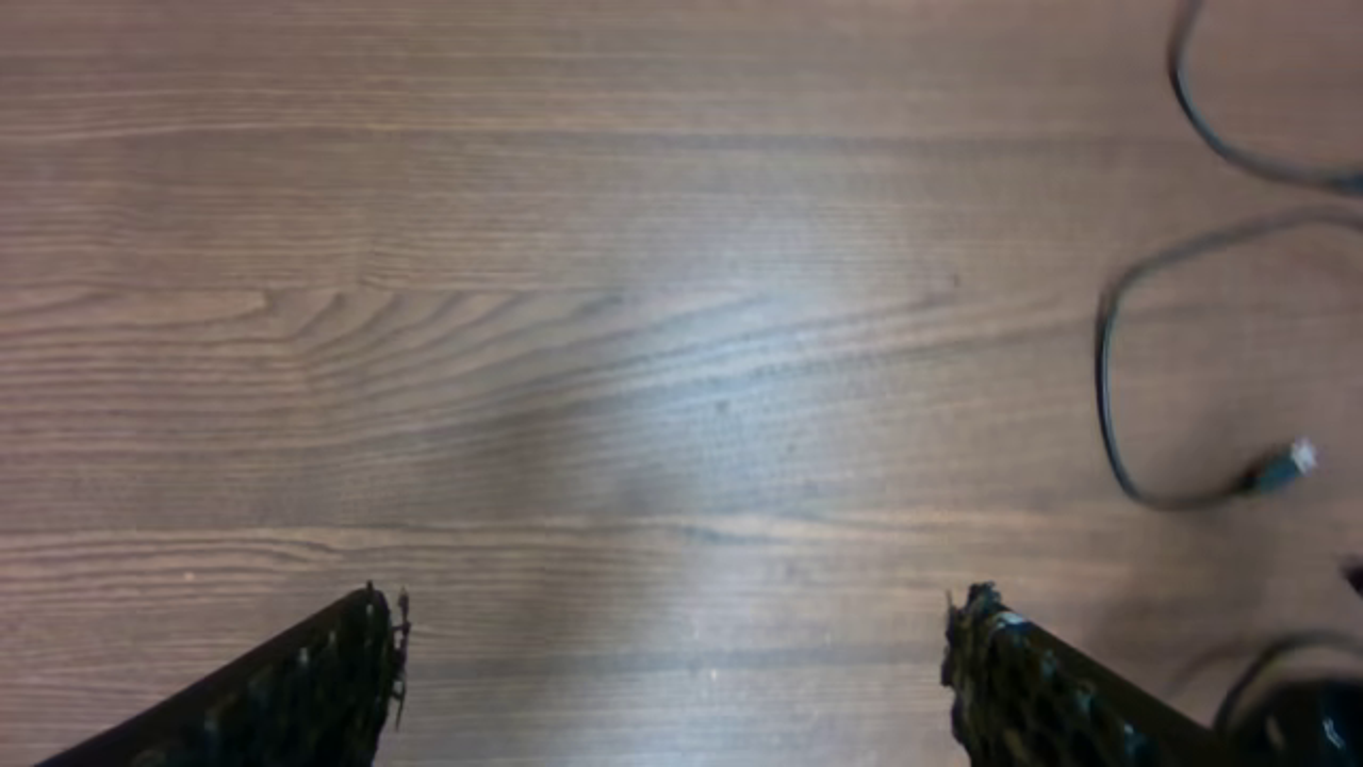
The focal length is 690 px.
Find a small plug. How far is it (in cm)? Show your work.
Position in the image: (1289, 465)
Edge pixels: (1245, 489), (1314, 450)
Size in pixels = √((1314 - 1245)² + (489 - 450)²) = 79 px
Real size ≈ 4.5 cm
Depth = focal length × real size / size in pixels = 690 × 4.5 / 79 = 39.3 cm
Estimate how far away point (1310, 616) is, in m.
0.400
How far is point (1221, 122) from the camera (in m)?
0.416
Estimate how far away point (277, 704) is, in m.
0.069
